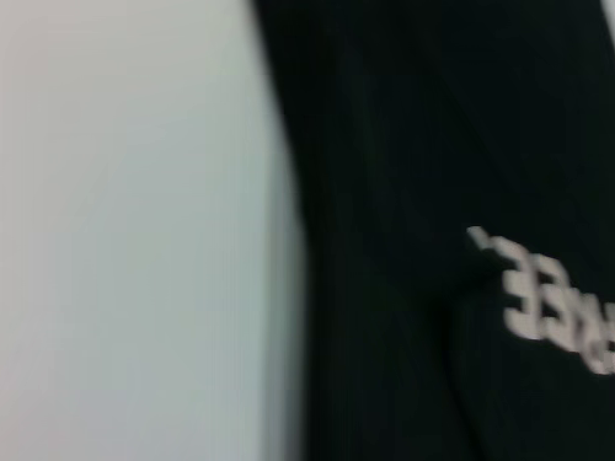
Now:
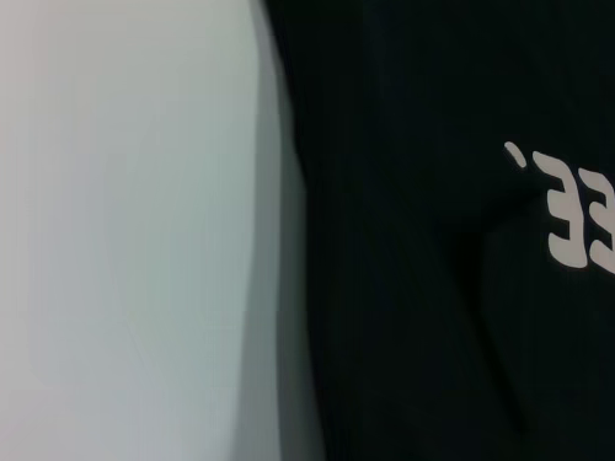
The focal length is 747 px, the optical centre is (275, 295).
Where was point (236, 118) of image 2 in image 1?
[250, 193]
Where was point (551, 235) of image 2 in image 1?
[510, 310]
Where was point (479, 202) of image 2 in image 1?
[449, 276]
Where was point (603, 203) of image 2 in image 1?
[555, 284]
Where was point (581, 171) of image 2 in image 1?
[538, 255]
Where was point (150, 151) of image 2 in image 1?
[181, 217]
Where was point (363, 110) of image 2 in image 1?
[354, 192]
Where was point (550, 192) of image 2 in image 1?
[509, 272]
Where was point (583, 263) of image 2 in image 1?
[537, 336]
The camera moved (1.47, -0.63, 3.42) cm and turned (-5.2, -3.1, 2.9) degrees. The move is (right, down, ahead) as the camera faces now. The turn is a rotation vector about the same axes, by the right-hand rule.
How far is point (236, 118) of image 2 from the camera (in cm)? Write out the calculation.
Match in image 1: (250, 193)
Lens distortion: small
With the camera's turn undone = (250, 193) rotated by (5.2, 3.1, -2.9) degrees = (283, 123)
Shift in x = 283 − 236 = 47 px
Pixels from centre = 283 − 275 = 8 px
Depth = (focal length × move right − pixels from centre × move ahead) ÷ shift = (747 × 1.47 − 8 × 3.42) ÷ 47 = (1098.09 − 27.36) ÷ 47 = 1070.73 ÷ 47 = 22.8 cm
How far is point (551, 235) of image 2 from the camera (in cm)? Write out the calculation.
Match in image 1: (510, 310)
Lens distortion: small
With the camera's turn undone = (510, 310) rotated by (5.2, 3.1, -2.9) degrees = (555, 229)
Shift in y = 229 − 235 = -6 px, too small to triangulate
Estimated depth ≈ 32.5 cm
